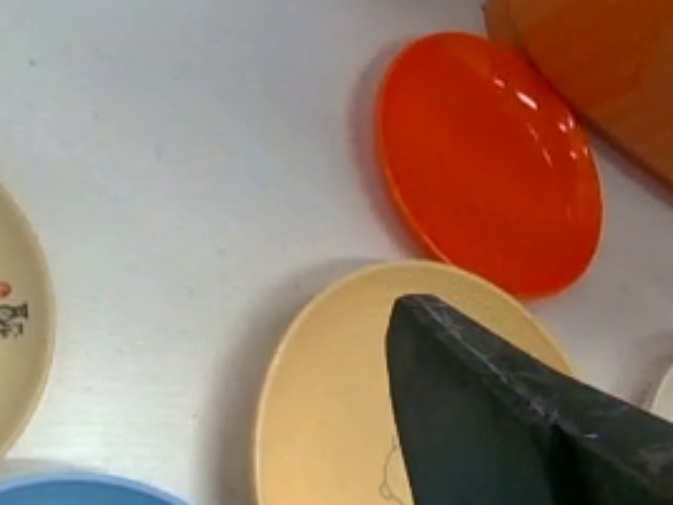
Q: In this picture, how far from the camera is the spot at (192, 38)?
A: 46.9 cm.
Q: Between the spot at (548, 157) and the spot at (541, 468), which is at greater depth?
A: The spot at (548, 157).
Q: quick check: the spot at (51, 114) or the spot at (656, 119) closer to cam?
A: The spot at (51, 114).
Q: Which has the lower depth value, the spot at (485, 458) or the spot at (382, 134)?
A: The spot at (485, 458).
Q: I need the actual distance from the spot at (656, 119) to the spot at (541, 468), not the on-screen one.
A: 50.1 cm.
